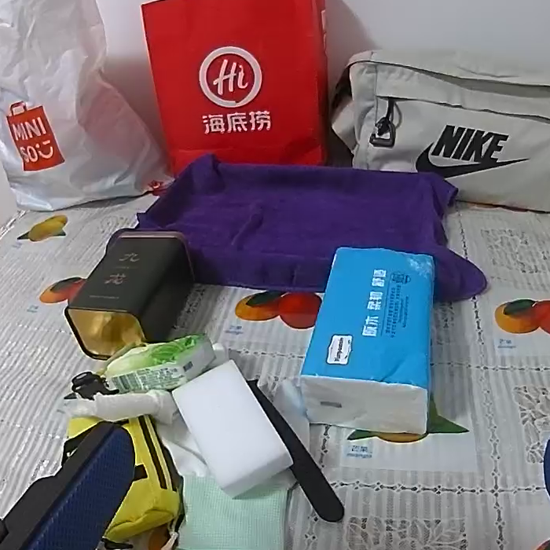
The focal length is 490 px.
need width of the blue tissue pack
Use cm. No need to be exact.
approximately 8 centimetres
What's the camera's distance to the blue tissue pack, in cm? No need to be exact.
approximately 33 centimetres
